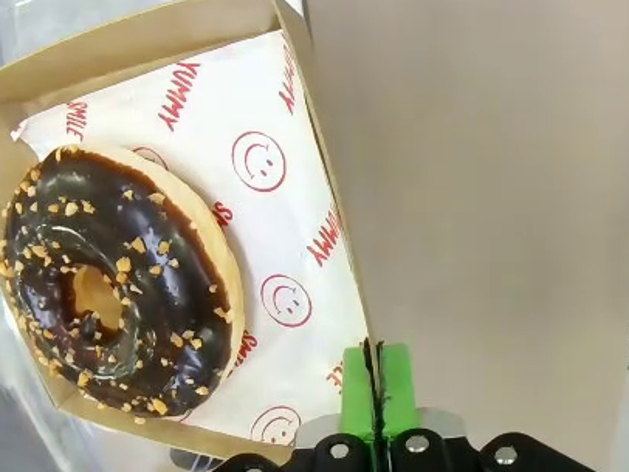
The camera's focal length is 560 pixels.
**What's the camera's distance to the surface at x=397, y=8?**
36.9cm

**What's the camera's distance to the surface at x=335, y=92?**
40.0cm

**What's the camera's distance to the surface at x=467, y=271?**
43.6cm

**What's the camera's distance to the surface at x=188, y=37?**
14.4cm

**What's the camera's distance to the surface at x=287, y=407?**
17.8cm

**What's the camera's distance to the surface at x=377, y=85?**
39.3cm

